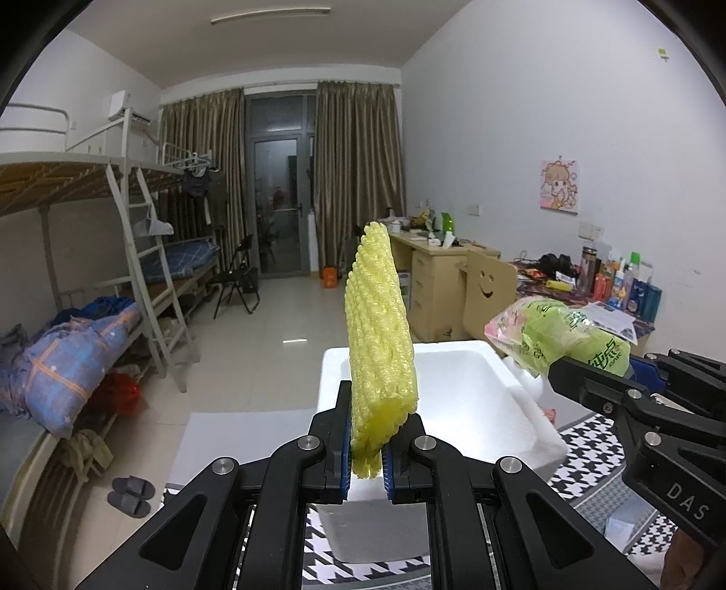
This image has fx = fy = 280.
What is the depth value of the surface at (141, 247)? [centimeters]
138.1 cm
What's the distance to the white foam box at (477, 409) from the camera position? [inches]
10.7 in
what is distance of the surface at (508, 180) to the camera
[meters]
1.584 m
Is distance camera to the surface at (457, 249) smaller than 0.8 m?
no
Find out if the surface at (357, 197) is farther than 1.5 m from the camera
yes
